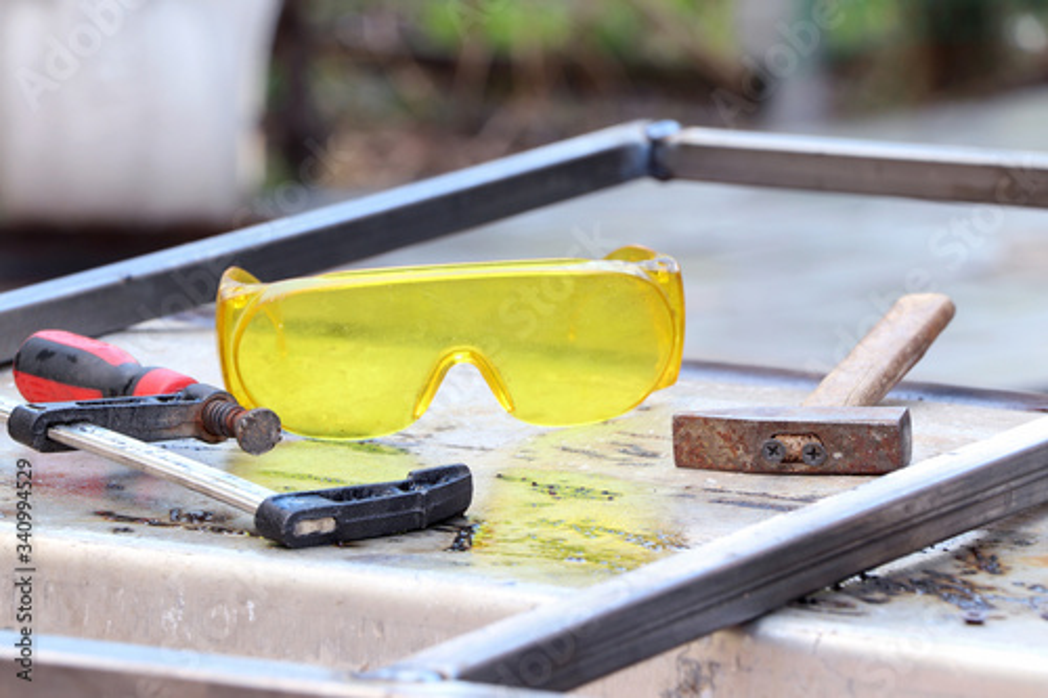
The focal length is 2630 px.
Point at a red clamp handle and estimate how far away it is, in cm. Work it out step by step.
Location: (86, 369)
Edges: (15, 361), (195, 382)
Size in the image = √((195 - 15)² + (382 - 361)²) = 181 px
Physical size ≈ 6.2 cm
Depth = focal length × physical size / size in the image = 2630 × 6.2 / 181 = 90.1 cm
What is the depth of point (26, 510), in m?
0.821
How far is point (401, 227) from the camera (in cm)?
113.7
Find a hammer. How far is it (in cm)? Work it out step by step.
Location: (826, 409)
Edges: (678, 466), (952, 317)
Size in the image = √((952 - 678)² + (466 - 317)²) = 312 px
Physical size ≈ 10.3 cm
Depth = focal length × physical size / size in the image = 2630 × 10.3 / 312 = 86.8 cm
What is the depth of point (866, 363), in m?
0.956
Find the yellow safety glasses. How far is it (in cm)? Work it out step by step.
Location: (443, 328)
Edges: (221, 353), (682, 328)
Size in the image = √((682 - 221)² + (353 - 328)²) = 462 px
Physical size ≈ 16.0 cm
Depth = focal length × physical size / size in the image = 2630 × 16.0 / 462 = 91.1 cm
